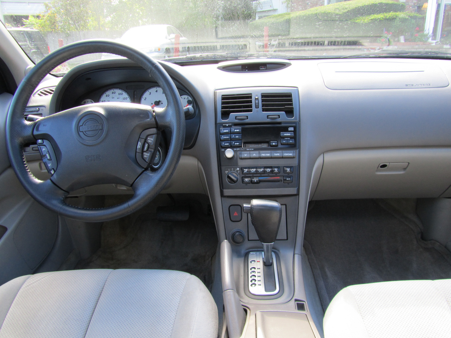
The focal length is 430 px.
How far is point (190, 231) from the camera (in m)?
1.574
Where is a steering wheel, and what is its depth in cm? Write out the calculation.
Pixel: (96, 139)
Endpoints: (8, 152), (184, 126)
Apparent span = √((184 − 8)² + (152 − 126)²) = 178 px
Real span ≈ 37.9 cm
Depth = focal length × real span ÷ apparent span = 430 × 37.9 ÷ 178 = 91.6 cm
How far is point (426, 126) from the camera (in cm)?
114.3
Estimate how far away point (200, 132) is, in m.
1.122
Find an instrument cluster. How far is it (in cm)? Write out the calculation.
Pixel: (134, 95)
Endpoints: (83, 96), (190, 96)
Apparent span = 190 − 83 = 107 px
Real span ≈ 29.1 cm
Depth = focal length × real span ÷ apparent span = 430 × 29.1 ÷ 107 = 116.9 cm
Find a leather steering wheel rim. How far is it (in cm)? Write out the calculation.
Pixel: (160, 119)
Endpoints: (7, 148), (184, 119)
Apparent span = √((184 − 7)² + (148 − 119)²) = 179 px
Real span ≈ 38.1 cm
Depth = focal length × real span ÷ apparent span = 430 × 38.1 ÷ 179 = 91.5 cm
